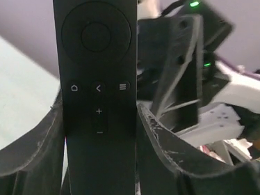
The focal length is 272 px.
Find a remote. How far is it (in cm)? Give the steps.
Position in the image: (94, 74)
Edges: (62, 91), (136, 88)
Apparent span = √((136 - 62)² + (91 - 88)²) = 74 px
Real span ≈ 3.7 cm
Depth = focal length · real span / apparent span = 272 · 3.7 / 74 = 13.6 cm
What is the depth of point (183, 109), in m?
0.24
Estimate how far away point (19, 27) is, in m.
0.78
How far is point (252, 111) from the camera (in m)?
0.51
